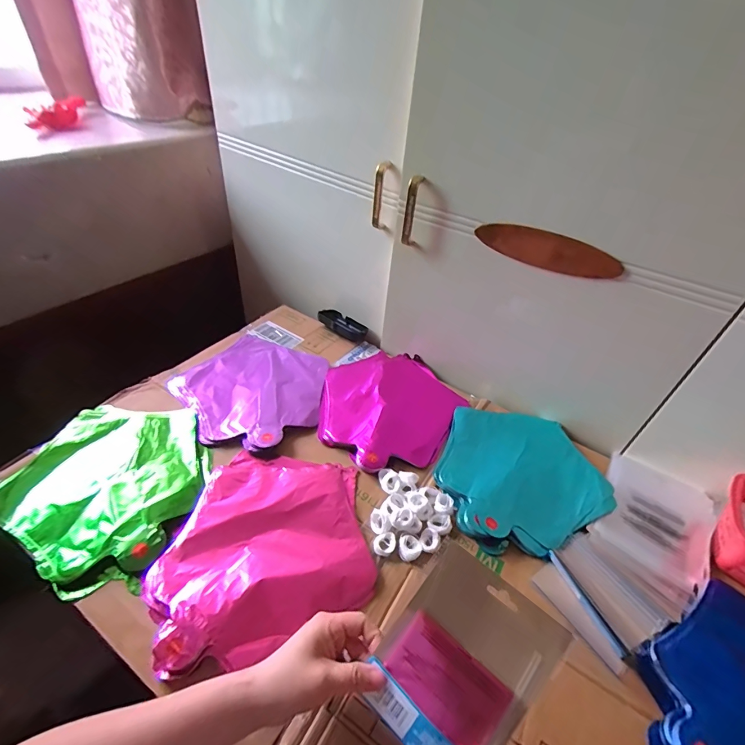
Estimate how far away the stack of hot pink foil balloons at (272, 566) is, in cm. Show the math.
Edges: (143, 576), (376, 575)
Actual span ≈ 27.7 cm
Span in the image = √((376 - 143)² + (576 - 575)²) = 233 px
Focal length ≈ 400 px
Depth = focal length · actual span / span in the image = 400 · 27.7 / 233 = 47.6 cm
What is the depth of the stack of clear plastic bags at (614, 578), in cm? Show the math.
Edges: (698, 489), (591, 647)
Actual span ≈ 25.0 cm
Span in the image = √((698 - 591)² + (647 - 489)²) = 191 px
Depth = focal length · actual span / span in the image = 400 · 25.0 / 191 = 52.4 cm
